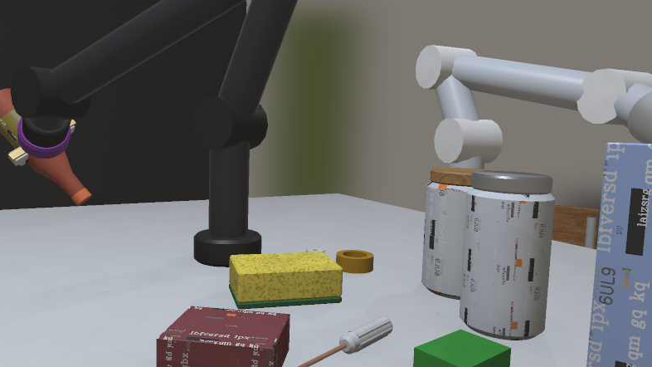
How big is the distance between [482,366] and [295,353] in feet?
0.52

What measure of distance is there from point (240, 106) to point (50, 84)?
26.2 cm

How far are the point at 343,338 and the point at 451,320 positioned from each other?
14.2cm

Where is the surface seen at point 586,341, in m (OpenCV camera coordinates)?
(0.234, 0.142, 0.472)

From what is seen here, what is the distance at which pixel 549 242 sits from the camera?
46.4 cm

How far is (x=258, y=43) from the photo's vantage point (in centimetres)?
62.5

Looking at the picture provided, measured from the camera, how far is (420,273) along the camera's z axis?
0.67 m

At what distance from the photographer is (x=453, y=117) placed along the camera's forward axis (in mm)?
739

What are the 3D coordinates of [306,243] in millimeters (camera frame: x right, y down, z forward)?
(-31, 95, 814)

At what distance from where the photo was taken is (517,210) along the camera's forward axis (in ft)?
1.47

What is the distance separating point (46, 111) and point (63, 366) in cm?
42.1

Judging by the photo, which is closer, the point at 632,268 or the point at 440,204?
the point at 632,268

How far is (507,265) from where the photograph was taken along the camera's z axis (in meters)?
0.46

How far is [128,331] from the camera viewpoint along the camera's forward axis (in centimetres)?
44.6

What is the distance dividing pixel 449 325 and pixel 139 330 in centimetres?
28.5

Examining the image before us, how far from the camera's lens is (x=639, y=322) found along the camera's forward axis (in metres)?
0.31

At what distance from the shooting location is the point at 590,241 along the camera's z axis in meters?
1.81

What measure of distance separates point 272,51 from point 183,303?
0.32m

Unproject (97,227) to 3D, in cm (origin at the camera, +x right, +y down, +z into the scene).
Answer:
(-39.1, 7.6, 86.8)
